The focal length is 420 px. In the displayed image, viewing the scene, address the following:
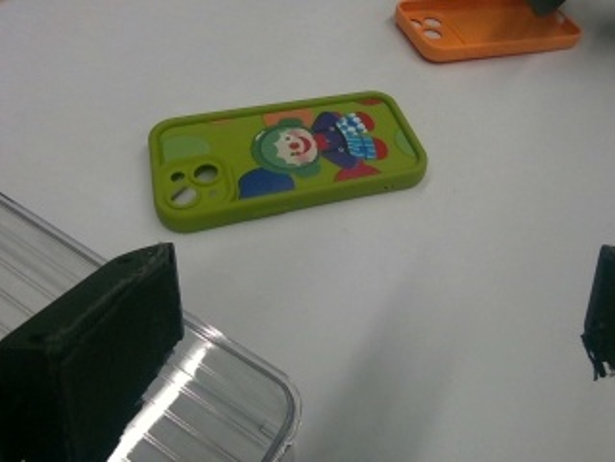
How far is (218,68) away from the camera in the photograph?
11.87 inches

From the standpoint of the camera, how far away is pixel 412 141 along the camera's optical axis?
24.5 cm

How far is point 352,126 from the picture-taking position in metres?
0.253

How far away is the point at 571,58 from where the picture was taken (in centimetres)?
32.9

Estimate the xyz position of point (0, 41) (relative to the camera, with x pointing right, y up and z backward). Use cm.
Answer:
(-21.2, 13.2, -30.9)

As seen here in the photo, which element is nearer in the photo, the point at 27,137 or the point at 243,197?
the point at 243,197

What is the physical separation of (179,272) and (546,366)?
0.177 metres

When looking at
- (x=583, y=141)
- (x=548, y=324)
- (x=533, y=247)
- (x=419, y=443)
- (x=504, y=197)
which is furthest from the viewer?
(x=583, y=141)

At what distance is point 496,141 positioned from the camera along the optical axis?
26.8cm

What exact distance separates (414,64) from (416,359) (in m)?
0.230

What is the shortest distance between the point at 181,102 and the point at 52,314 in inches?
9.37

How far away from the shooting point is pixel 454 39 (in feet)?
1.092

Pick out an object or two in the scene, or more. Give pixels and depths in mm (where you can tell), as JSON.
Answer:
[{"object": "green phone case", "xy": [287, 160], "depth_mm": 235}, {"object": "clear plastic tray", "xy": [218, 405]}]

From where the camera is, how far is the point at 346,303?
0.651ft

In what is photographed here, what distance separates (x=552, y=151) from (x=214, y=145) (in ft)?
0.713

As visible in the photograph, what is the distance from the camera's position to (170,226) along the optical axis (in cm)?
21.4

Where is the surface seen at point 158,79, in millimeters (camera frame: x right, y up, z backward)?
(-100, 102, -292)

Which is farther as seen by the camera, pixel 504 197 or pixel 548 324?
pixel 504 197
